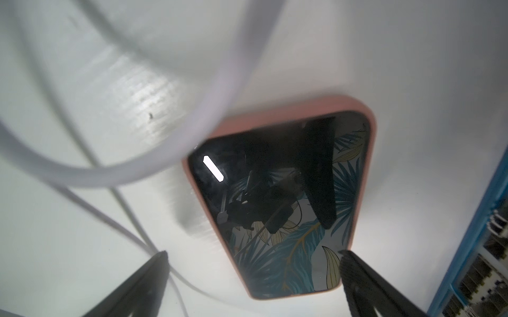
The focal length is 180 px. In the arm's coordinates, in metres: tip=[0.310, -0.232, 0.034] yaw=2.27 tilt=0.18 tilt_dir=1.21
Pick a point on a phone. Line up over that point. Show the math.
Phone: pixel (275, 206)
Where the gripper would land: (252, 244)
Error right in the image: about 0.011 m
Error up in the image: about 0.027 m
Image right, in the arm's axes = (cos(yaw), sin(yaw)) = (cos(2.27), sin(2.27)) = (-0.644, 0.765)
Image up, in the arm's axes = (-sin(yaw), cos(yaw)) = (-0.765, -0.644)
Move = error right * image right + error up * image up = 0.011 * (-0.644, 0.765) + 0.027 * (-0.765, -0.644) = (-0.028, -0.009) m
Target = tip + move = (0.310, -0.232) + (-0.028, -0.009) = (0.282, -0.241) m
Distance to move = sqrt((-0.028)^2 + (-0.009)^2) = 0.029 m
Lined up before moving (within 0.02 m)? 0.029 >= 0.02, so no
